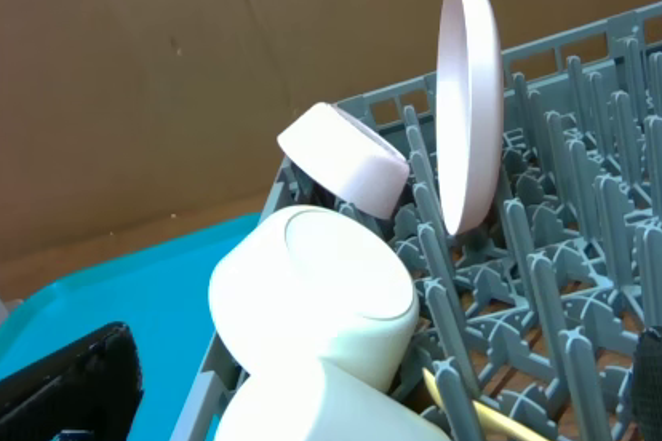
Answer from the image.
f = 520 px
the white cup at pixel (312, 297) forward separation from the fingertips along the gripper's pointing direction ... 0.129 metres
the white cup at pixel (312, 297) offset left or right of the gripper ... left 0.035 metres
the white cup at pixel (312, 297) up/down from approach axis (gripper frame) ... down 0.093 metres
